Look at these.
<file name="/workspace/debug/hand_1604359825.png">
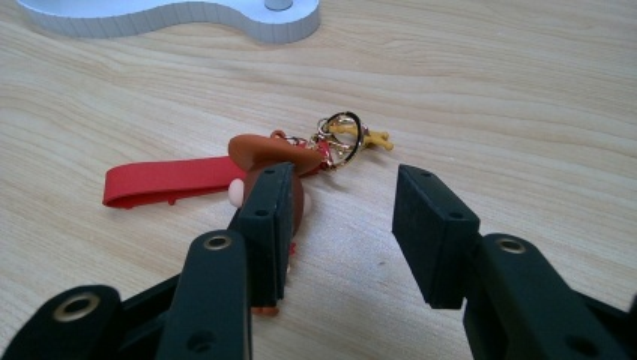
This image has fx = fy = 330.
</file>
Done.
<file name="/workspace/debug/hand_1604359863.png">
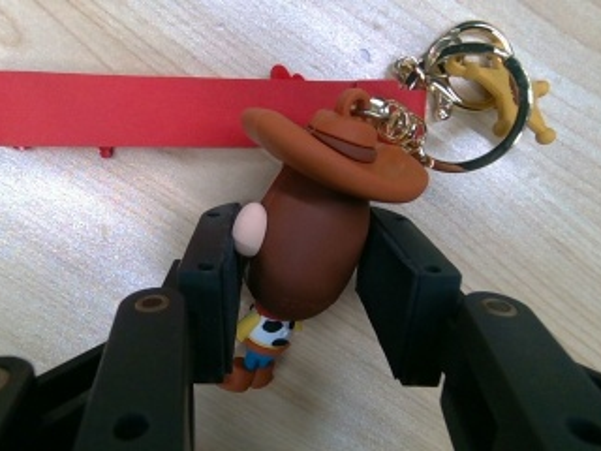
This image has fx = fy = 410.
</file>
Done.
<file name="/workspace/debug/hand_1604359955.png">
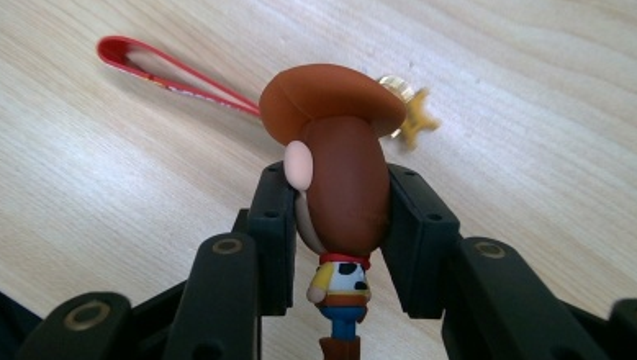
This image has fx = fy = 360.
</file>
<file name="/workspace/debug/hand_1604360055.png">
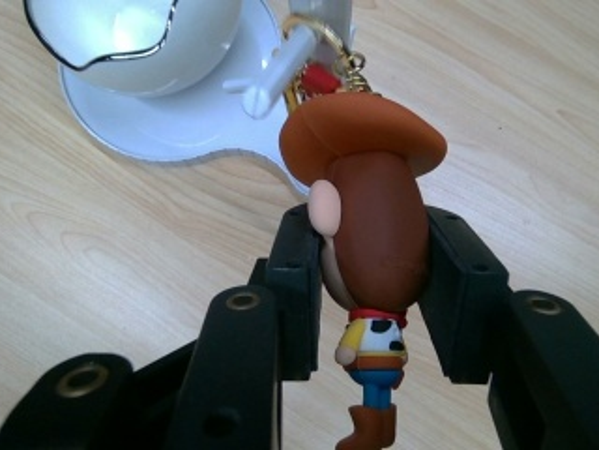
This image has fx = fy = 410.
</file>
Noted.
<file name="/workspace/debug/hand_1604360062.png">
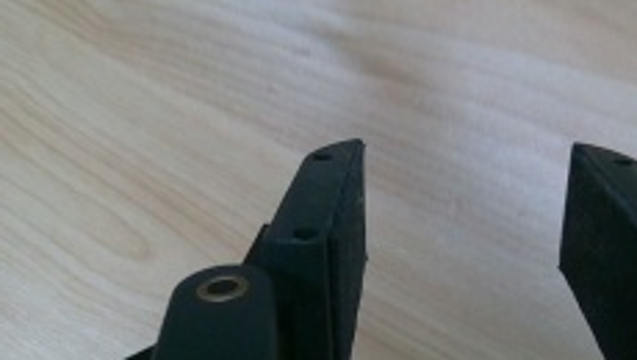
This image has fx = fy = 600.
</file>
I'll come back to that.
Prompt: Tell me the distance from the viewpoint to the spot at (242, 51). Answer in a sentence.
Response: The spot at (242, 51) sits about 199 mm away.

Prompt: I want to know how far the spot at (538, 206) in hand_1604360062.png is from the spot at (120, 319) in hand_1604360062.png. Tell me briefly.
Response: Close to 124 mm.

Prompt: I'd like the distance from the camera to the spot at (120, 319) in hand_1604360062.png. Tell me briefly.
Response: Depth: 179 mm.

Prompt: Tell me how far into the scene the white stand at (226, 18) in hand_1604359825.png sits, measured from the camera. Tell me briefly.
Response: Close to 233 mm.

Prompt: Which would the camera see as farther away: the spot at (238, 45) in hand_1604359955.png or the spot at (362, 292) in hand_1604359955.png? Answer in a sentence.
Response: The spot at (238, 45) in hand_1604359955.png, it's more distant.

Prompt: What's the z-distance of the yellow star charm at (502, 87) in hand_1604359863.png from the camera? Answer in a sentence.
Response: Its depth is about 104 mm.

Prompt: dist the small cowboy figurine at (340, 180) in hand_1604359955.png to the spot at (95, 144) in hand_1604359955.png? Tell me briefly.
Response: approx 136 mm

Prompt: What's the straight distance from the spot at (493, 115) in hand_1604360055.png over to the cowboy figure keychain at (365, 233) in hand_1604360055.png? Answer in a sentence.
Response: I'd say 281 mm.

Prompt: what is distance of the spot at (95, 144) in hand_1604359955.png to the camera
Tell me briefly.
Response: 164 mm or so.

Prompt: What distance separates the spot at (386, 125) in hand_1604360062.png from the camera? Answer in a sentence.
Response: It's about 186 mm away.

